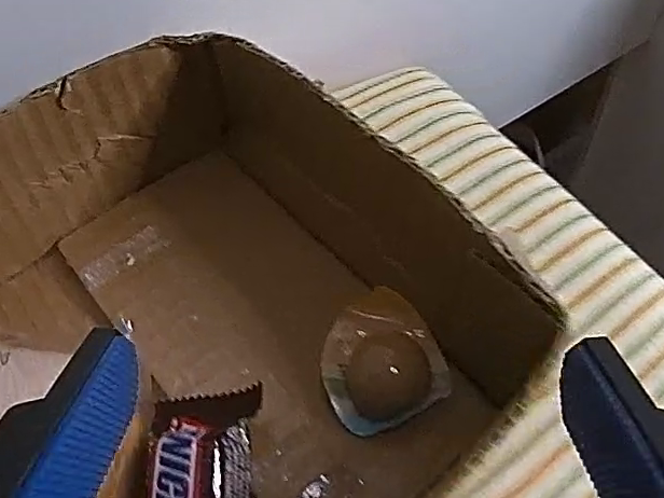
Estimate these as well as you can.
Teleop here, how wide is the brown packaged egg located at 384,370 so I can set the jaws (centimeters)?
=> 3.7 centimeters
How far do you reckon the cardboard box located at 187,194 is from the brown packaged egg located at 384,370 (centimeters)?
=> 10.4 centimeters
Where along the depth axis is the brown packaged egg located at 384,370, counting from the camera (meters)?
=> 0.195 meters
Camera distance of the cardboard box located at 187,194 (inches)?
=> 9.8 inches
